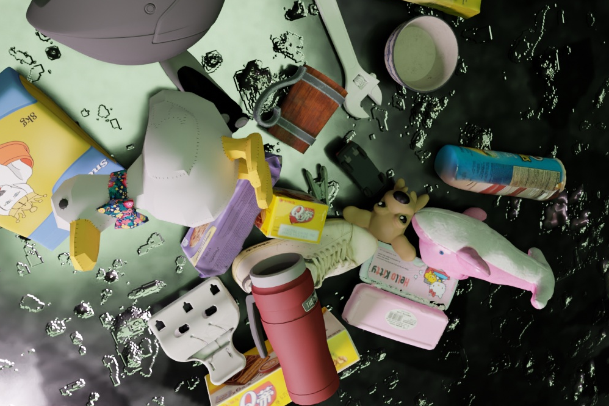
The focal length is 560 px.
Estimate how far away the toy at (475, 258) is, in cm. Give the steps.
Opposite edges: (412, 224), (554, 276)
Actual size parallel to the image plane ≈ 26.0 cm
Size in the image = √((554 − 412)² + (276 − 224)²) = 151 px
Depth = focal length × actual size / size in the image = 560 × 26.0 / 151 = 96.4 cm
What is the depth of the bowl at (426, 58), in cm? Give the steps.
Opposite edges: (421, 15), (421, 92)
Actual size parallel to the image plane ≈ 12.1 cm
Size in the image = 92 − 15 = 77 px
Depth = focal length × actual size / size in the image = 560 × 12.1 / 77 = 88.0 cm
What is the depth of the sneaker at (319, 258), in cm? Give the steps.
Opposite edges: (237, 284), (373, 236)
Actual size parallel to the image plane ≈ 22.5 cm
Size in the image = √((373 − 237)² + (284 − 236)²) = 144 px
Depth = focal length × actual size / size in the image = 560 × 22.5 / 144 = 87.5 cm
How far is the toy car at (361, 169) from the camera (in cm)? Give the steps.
Opposite edges: (342, 145), (380, 191)
Actual size parallel to the image plane ≈ 9.5 cm
Size in the image = √((380 − 342)² + (191 − 145)²) = 60 px
Depth = focal length × actual size / size in the image = 560 × 9.5 / 60 = 88.7 cm
